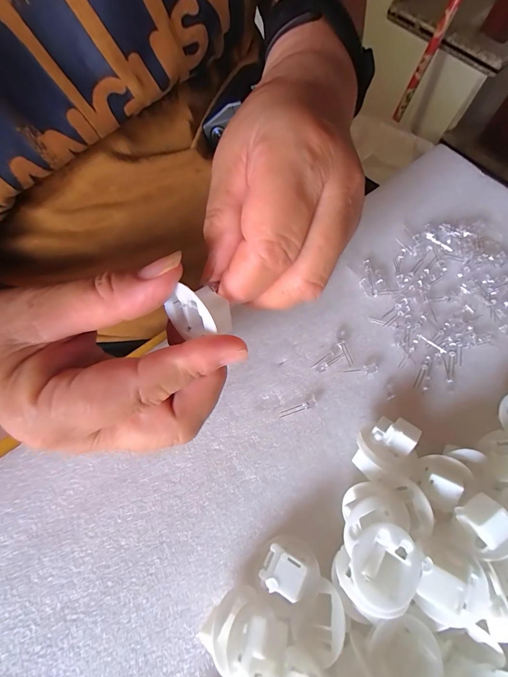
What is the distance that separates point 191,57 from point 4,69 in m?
0.087

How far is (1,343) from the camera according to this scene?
0.407ft

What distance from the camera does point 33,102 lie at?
0.148m

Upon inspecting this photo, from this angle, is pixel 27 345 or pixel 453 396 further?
pixel 453 396

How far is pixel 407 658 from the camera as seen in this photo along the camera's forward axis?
14.2 cm

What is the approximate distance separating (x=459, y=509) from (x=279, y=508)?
9.1 cm

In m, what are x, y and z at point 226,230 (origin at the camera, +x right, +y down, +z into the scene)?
(-0.012, -0.045, 0.139)

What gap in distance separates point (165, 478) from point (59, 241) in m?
0.157

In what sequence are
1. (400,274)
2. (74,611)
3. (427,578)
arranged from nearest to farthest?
1. (427,578)
2. (74,611)
3. (400,274)

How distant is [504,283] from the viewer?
0.248 m

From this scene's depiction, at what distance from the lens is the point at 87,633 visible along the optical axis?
0.163 metres

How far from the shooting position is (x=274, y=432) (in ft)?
0.667

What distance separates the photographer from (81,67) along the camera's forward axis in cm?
15.2

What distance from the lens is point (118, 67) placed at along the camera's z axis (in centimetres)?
15.5

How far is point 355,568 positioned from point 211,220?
0.529ft

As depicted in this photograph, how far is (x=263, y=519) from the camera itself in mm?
185

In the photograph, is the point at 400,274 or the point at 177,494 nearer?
the point at 177,494

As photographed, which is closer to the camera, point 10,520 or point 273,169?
point 273,169

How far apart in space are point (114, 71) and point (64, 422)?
0.525 feet

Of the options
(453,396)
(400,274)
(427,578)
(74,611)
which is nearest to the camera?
(427,578)

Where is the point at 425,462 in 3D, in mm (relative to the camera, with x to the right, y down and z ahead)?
(96, 70, 187)

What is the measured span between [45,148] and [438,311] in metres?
0.255

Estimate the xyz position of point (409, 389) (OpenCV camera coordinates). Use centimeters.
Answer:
(10.1, 3.3, 21.6)
